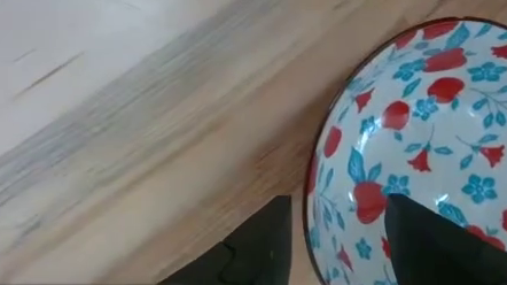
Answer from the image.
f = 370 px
State whether the floral bowl @ (x=443, y=168) appears left or right of the gripper.
Answer:
I'd say right.
The floral bowl @ (x=443, y=168) — how far ahead of the fingertips along the approach axis, in cm?
Answer:
Roughly 6.4 cm ahead of the tips.
